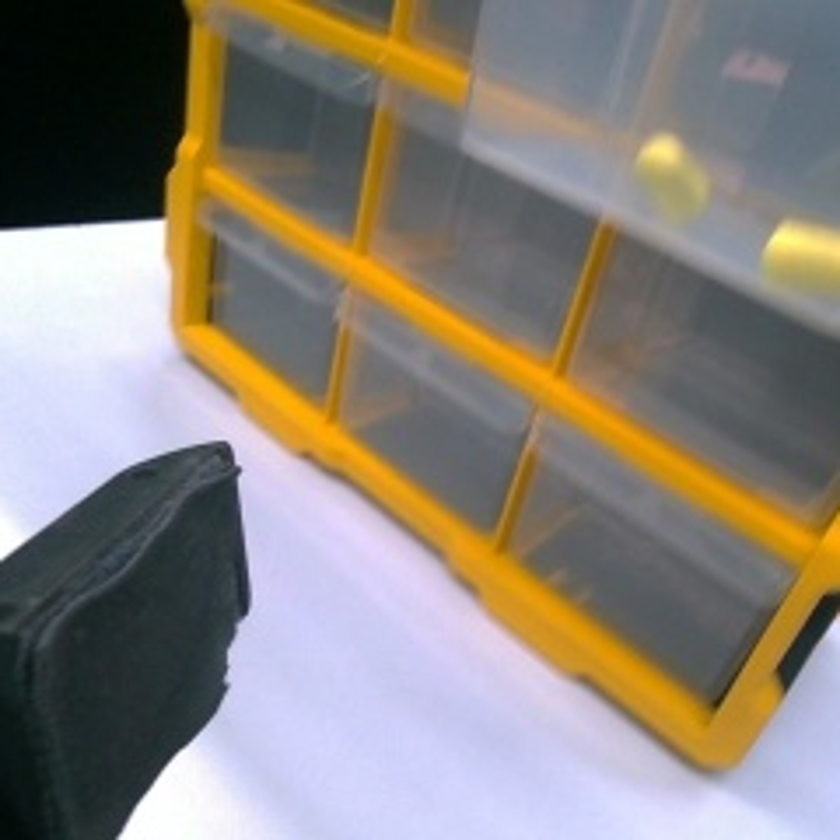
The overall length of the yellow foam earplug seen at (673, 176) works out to 2.0 cm.
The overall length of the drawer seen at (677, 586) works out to 11.0 cm.
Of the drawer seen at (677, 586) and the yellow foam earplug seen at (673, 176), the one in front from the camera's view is the yellow foam earplug.
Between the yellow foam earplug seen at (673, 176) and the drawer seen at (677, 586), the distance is 18.4 cm.
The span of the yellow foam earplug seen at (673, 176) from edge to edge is 1.2 cm.
